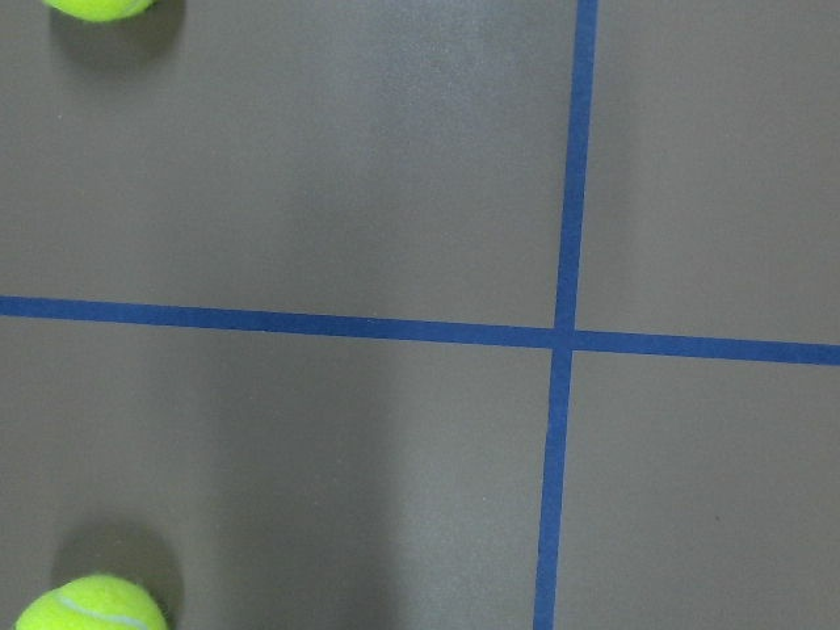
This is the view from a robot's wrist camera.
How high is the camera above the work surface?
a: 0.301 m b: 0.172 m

a

